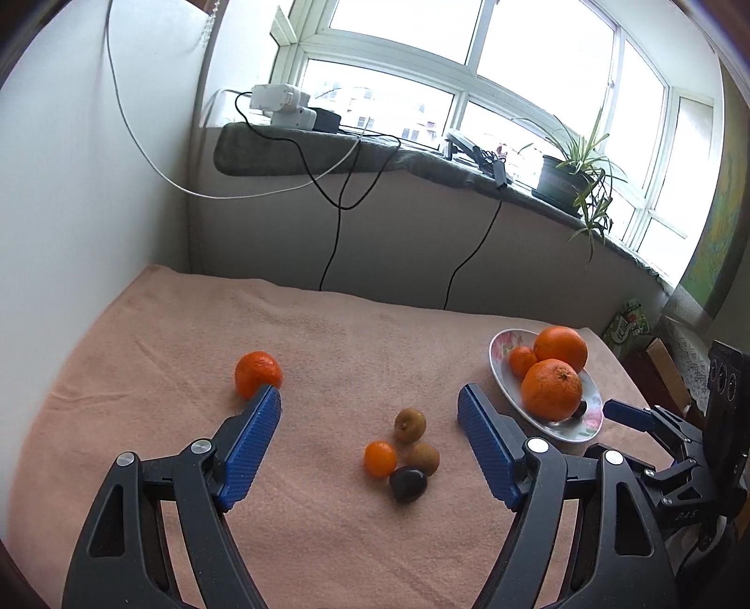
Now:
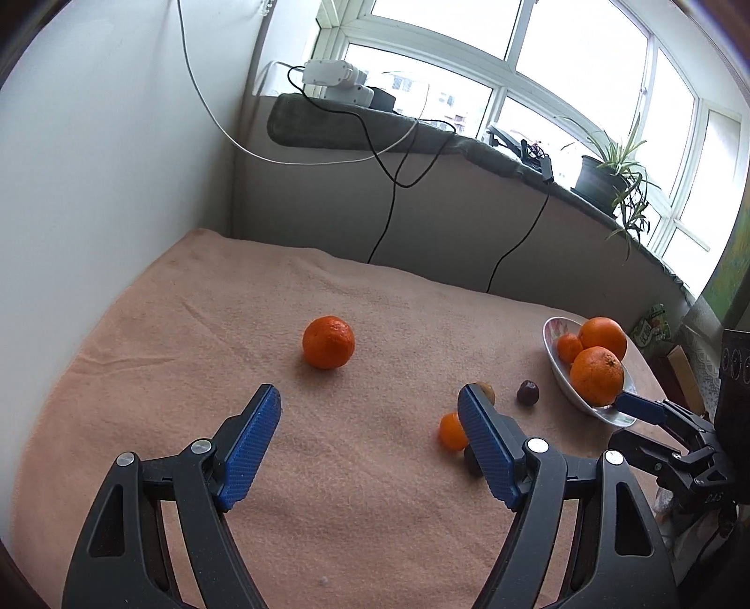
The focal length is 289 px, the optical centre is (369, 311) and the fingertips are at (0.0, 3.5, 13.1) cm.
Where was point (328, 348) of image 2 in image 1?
[253, 383]
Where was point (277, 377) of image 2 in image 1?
[213, 410]
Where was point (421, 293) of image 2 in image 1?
[362, 317]
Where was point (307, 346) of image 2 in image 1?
[237, 381]
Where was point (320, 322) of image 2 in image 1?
[247, 358]
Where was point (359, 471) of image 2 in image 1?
[283, 497]
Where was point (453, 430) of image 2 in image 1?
[378, 458]
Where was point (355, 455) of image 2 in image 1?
[280, 481]
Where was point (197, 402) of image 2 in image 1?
[146, 434]
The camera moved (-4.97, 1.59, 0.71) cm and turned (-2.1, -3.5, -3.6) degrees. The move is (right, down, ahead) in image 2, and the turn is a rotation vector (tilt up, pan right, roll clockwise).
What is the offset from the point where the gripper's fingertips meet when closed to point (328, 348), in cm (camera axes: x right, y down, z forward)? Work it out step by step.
Match in image 1: (253, 383)
Lens distortion: too large to triangulate
Depth by eye ≈ 20.8 cm
Right of the camera = (x − centre x) × depth ÷ focal length = (328 − 369) × 20.8 ÷ 289 = -3.0 cm
Down from the camera = (y − centre y) × depth ÷ focal length = (348 − 311) × 20.8 ÷ 289 = 2.7 cm
Offset = (right, down, depth) − fingertips = (-3.0, 2.7, 20.8) − (0.0, 3.5, 13.1) = (-3.0, -0.8, 7.7) cm
Between the fingers? no
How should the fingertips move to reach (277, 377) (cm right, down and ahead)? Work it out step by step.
Match in image 1: (213, 410)
Lens distortion: too large to triangulate
Depth by eye ≈ 20.2 cm
Right of the camera ≈ -6.8 cm
Down from the camera ≈ 4.9 cm
Offset = (right, down, depth) − fingertips = (-6.8, 4.9, 20.2) − (0.0, 3.5, 13.1) = (-6.8, 1.4, 7.1) cm
Between the fingers? no
